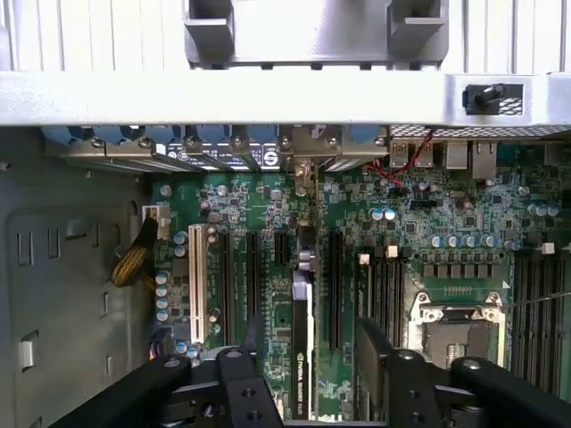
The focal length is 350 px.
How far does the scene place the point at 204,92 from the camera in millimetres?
109

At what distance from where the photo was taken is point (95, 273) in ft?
0.638

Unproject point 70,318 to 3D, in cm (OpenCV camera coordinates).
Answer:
(-10.6, 5.0, 17.1)

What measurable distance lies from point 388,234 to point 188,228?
15.0cm

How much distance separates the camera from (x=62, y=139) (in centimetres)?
14.2

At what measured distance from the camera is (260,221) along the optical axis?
0.865 feet

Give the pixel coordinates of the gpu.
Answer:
(303,358)

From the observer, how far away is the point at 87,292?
18.7cm

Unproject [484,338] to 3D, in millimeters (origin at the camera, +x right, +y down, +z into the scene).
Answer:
(154, 93, 268)

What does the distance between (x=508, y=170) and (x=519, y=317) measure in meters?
0.113

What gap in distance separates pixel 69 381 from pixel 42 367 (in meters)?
0.023

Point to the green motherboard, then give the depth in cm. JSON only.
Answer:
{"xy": [446, 224], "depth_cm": 26.5}

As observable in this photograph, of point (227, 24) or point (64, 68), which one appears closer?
point (227, 24)

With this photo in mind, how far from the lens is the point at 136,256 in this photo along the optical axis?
19.6 cm

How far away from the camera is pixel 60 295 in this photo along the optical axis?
0.165 meters

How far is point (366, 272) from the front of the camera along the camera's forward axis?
10.25 inches

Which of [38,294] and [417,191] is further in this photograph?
[417,191]

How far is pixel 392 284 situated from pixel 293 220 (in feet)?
0.294

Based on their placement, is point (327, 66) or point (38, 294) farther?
point (327, 66)
